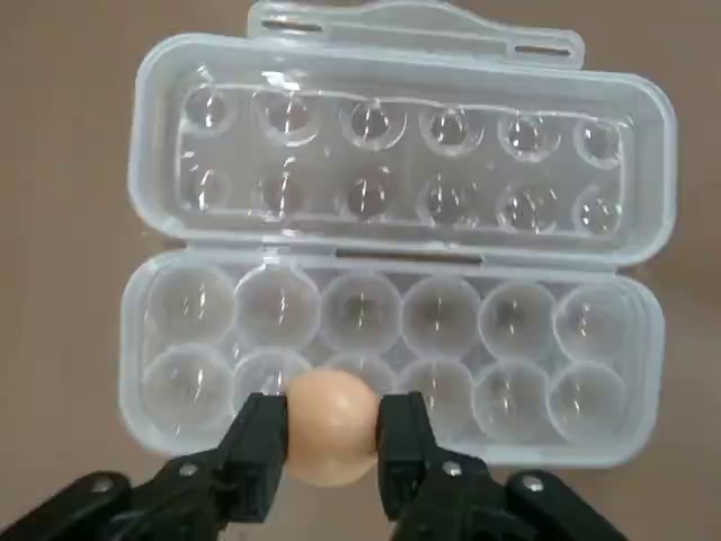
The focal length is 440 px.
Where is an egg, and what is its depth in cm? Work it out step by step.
Location: (331, 405)
Endpoints: (332, 370), (332, 486)
Size in the image = 486 - 370 = 116 px
True size ≈ 3.5 cm
Depth = focal length * true size / size in the image = 440 * 3.5 / 116 = 13.3 cm
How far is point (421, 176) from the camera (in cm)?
25.4
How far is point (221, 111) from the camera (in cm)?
24.6
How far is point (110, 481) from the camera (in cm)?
8.9
